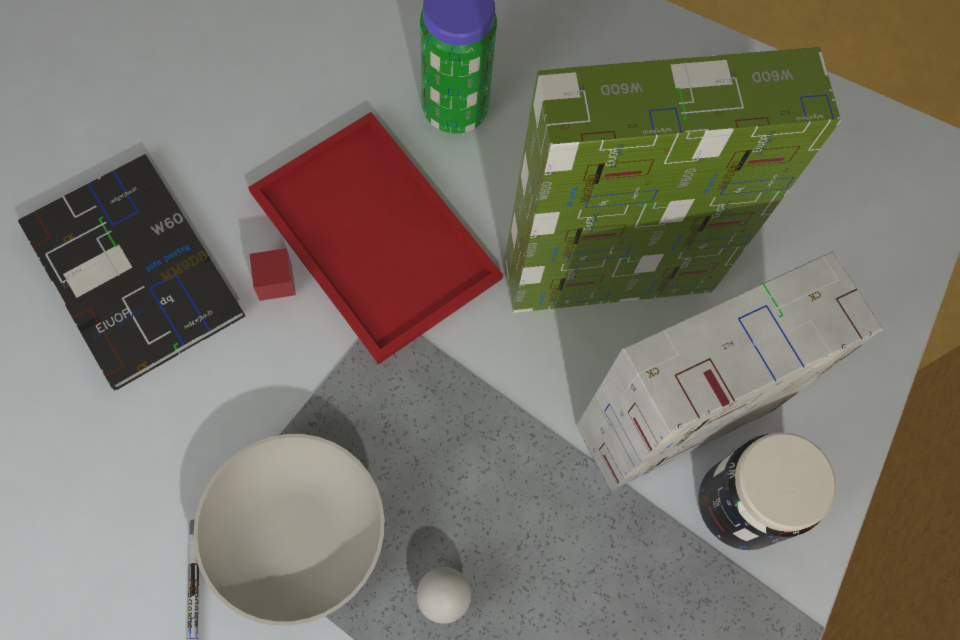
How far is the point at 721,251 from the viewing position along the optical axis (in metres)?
0.79

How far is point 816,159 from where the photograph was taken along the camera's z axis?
3.061 ft

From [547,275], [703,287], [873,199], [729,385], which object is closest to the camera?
[729,385]

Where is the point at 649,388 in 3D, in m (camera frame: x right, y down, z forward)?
(0.108, 0.044, 0.617)

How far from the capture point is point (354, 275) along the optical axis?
86.5cm

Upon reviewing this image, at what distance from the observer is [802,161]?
2.134 ft

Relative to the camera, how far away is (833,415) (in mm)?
847

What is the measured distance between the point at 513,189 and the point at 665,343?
0.32 m

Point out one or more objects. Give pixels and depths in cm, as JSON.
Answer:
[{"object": "cube", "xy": [272, 274], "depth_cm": 83.3}, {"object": "jar", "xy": [457, 62], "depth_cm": 81.0}]

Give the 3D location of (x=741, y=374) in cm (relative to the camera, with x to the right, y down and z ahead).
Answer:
(16.9, 3.5, 62.3)

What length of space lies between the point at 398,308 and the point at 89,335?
0.27 m

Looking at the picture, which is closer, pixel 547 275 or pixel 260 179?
pixel 547 275

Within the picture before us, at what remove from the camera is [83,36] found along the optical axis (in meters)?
0.94

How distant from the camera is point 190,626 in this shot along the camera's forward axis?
0.76 metres

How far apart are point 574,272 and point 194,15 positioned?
475 millimetres

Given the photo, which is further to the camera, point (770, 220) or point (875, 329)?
point (770, 220)

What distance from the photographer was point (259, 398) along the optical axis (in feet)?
2.72

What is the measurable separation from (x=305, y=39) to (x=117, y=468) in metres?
0.45
